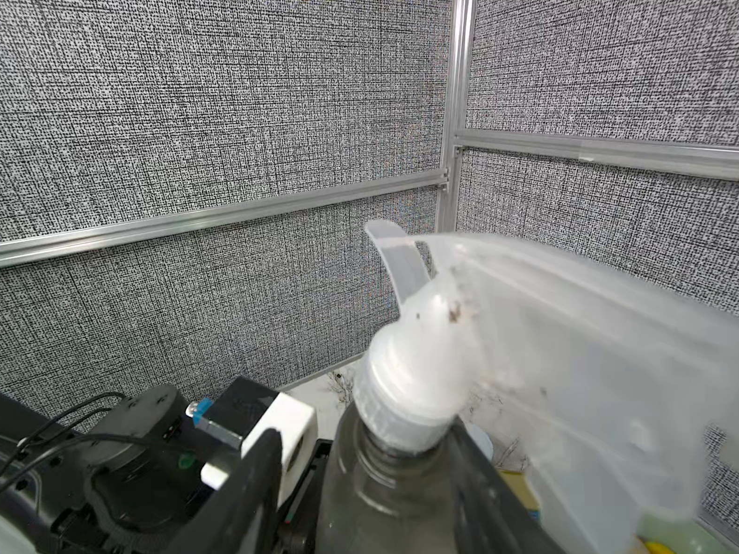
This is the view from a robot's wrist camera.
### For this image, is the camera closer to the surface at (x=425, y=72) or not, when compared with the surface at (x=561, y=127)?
No

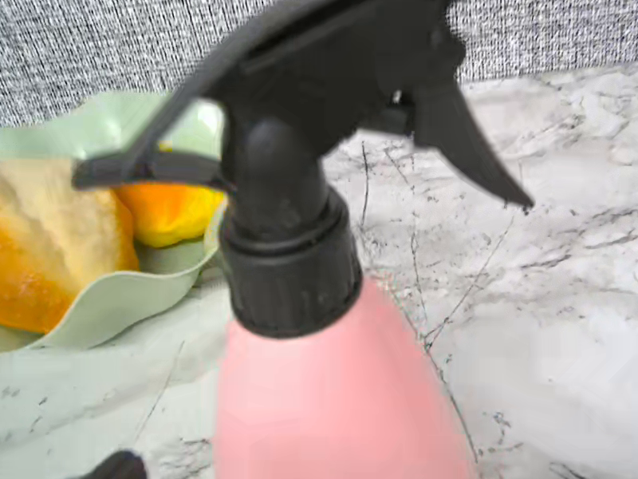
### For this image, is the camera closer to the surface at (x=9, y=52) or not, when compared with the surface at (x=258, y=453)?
No

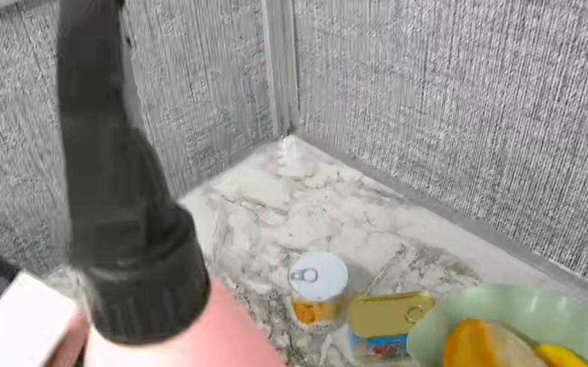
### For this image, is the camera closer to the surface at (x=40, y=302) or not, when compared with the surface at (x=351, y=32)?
Yes

